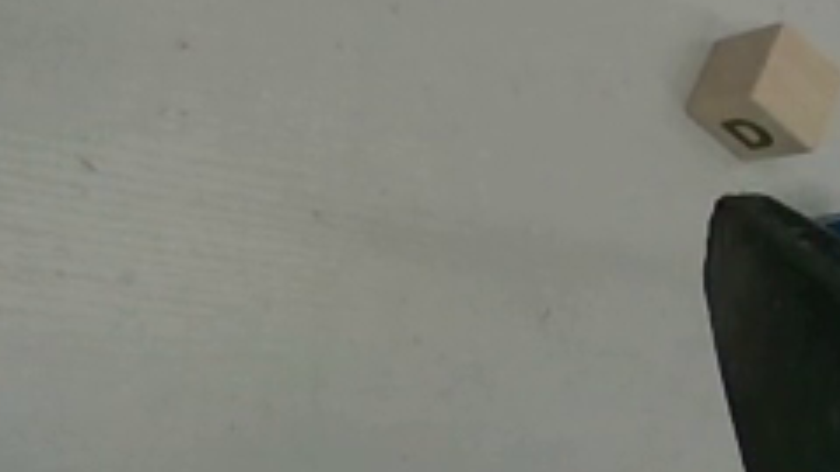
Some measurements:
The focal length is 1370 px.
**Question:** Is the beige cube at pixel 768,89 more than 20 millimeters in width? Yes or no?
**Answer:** Yes

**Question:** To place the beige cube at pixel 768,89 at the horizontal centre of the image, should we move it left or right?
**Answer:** Left

